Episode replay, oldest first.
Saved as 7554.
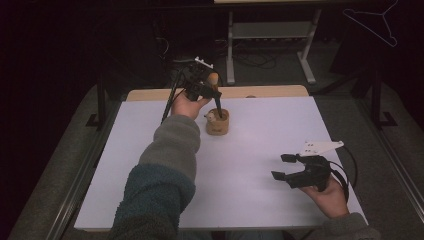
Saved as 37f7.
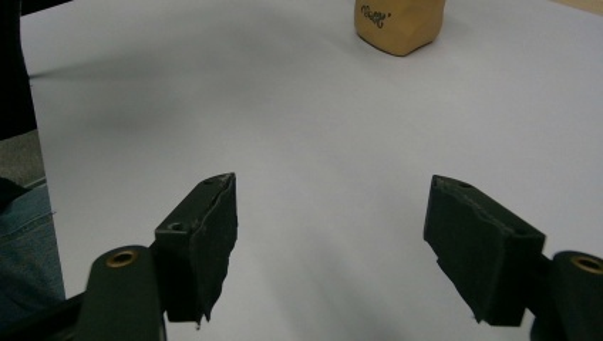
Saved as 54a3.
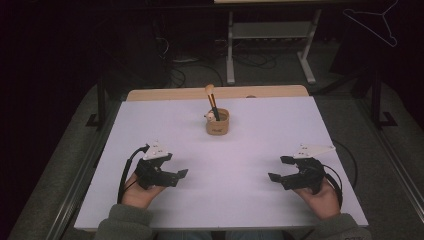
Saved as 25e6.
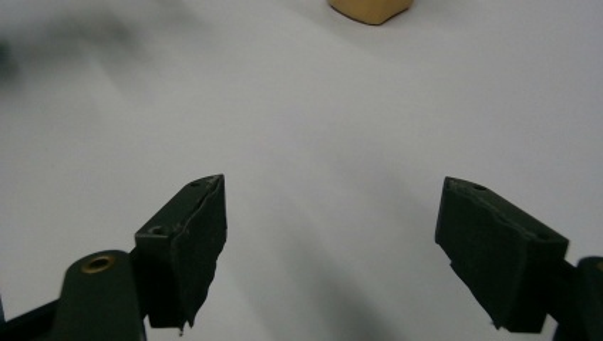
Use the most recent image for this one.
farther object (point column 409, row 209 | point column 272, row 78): point column 272, row 78
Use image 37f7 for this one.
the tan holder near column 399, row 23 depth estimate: 270 mm
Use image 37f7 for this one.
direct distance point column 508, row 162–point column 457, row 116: 51 mm
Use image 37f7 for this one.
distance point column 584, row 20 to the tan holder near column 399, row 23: 192 mm
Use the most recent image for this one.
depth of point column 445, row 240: 95 mm
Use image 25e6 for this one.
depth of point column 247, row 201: 184 mm
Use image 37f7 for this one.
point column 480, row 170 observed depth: 207 mm
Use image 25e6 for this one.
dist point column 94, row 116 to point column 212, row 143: 111 mm
